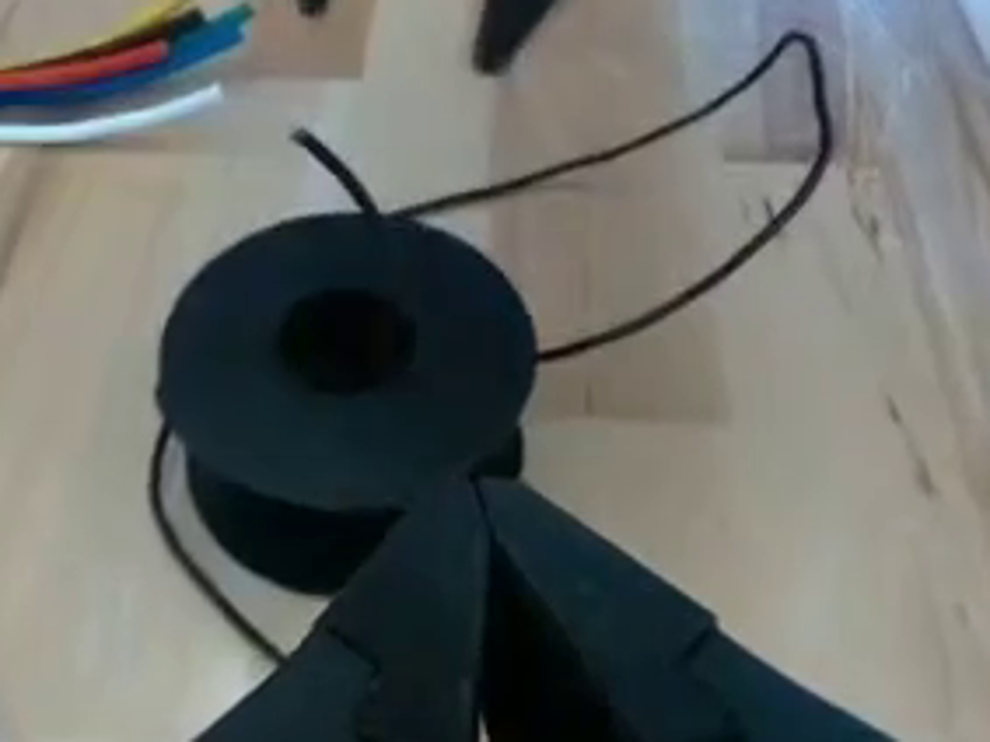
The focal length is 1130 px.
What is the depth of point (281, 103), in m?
0.303
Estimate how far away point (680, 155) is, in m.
0.283
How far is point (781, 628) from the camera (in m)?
0.201
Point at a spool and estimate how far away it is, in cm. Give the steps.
Pixel: (348, 351)
Edges: (189, 480), (503, 276)
Size in pixels = √((503 − 189)² + (480 − 276)²) = 374 px
Actual size ≈ 6.8 cm
Distance from the camera = focal length × actual size / size in pixels = 1130 × 6.8 / 374 = 20.5 cm
